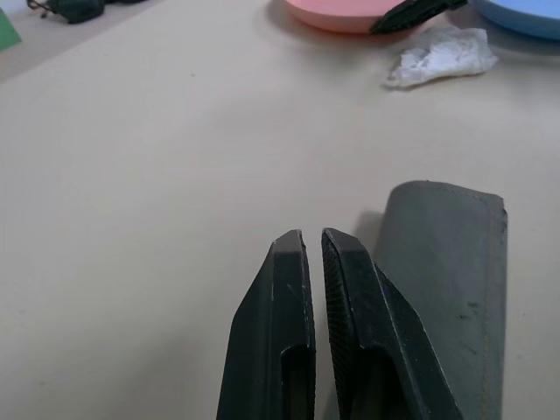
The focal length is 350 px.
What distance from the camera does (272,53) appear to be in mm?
343

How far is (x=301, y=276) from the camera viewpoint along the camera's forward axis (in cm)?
7.1

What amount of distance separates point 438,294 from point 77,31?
0.510m

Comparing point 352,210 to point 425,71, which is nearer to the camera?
point 352,210

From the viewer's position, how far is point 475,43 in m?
0.298

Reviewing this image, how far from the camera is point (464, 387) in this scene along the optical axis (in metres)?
0.115

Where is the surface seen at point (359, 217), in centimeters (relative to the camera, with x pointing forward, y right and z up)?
(20.3, 4.6, -0.3)

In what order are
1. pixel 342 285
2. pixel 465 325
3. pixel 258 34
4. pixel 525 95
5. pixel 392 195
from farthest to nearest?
pixel 258 34 > pixel 525 95 > pixel 392 195 > pixel 465 325 > pixel 342 285

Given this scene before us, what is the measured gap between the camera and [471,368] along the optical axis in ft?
0.391

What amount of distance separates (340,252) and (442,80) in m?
0.271

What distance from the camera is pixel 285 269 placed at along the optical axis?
0.073 meters

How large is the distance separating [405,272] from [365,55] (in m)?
0.247

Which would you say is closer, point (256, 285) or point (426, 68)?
point (256, 285)

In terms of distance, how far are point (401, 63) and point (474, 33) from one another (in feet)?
0.242

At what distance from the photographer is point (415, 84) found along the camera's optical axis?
0.287 meters

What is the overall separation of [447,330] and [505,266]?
0.146 ft

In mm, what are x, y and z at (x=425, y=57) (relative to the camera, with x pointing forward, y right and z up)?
(295, 125, 133)

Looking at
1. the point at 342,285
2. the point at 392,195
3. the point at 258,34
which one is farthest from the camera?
the point at 258,34

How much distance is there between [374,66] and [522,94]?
4.70 inches

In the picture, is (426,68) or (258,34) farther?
(258,34)

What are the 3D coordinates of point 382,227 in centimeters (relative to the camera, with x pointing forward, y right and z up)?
(17.4, 5.1, -0.8)

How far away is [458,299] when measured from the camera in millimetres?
137

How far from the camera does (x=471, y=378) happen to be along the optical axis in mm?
117
